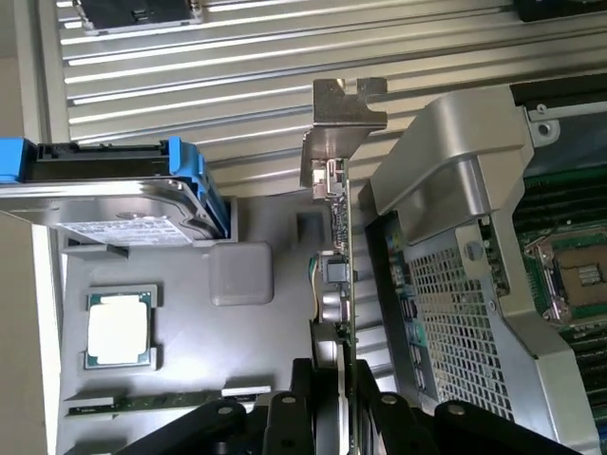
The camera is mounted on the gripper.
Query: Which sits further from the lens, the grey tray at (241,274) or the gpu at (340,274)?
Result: The grey tray.
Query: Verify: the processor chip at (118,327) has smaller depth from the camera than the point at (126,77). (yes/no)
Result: Yes.
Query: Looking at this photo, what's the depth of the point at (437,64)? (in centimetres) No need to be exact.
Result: 37 centimetres.
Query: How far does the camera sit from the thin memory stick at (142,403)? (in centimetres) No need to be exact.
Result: 27 centimetres.
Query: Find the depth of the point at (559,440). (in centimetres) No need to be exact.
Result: 14 centimetres.
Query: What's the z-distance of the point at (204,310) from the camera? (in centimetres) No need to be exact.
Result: 30 centimetres.
